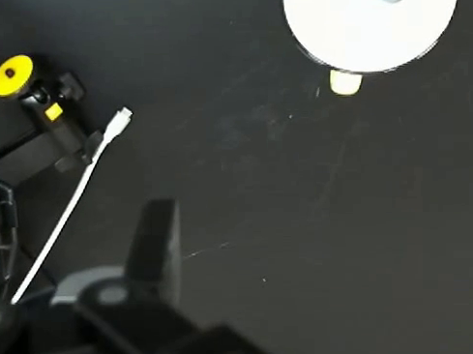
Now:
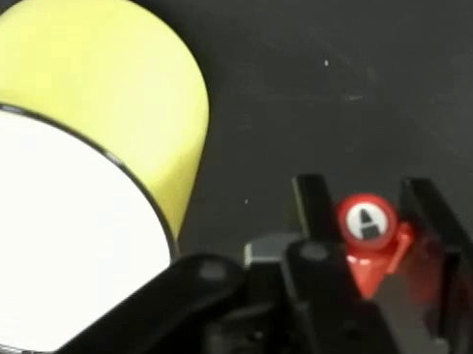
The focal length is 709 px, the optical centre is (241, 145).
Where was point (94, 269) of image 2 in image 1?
[400, 33]
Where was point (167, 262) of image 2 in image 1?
[442, 25]
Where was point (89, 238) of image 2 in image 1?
[401, 14]
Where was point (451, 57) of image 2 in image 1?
out of view
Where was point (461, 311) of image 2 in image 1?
on the gripper
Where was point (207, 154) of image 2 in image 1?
out of view
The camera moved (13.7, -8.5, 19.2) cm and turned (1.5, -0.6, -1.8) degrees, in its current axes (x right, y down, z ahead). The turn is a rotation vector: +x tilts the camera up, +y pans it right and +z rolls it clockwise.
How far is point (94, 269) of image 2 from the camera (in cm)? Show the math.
Match in image 1: (400, 33)
Lens distortion: small
Corrected for the turn = (400, 33) rotated by (-1.5, 0.6, 1.8) degrees = (410, 57)
Parallax in x = 410 - 94 = 316 px
Pixels from centre = 410 - 241 = 169 px
Depth = (focal length * move right - pixels from centre * move ahead) / parallax = (709 * 13.7 - 169 * 19.2) / 316 = (9713.3 - 3244.8) / 316 = 6468.5 / 316 = 20.5 cm
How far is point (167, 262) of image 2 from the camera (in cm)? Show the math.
Match in image 1: (442, 25)
Lens distortion: small
Corrected for the turn = (442, 25) rotated by (-1.5, 0.6, 1.8) degrees = (453, 50)
Parallax in x = 453 - 167 = 286 px
Pixels from centre = 453 - 241 = 212 px
Depth = (focal length * move right - pixels from centre * move ahead) / parallax = (709 * 13.7 - 212 * 19.2) / 286 = (9713.3 - 4070.4) / 286 = 5642.9 / 286 = 19.7 cm
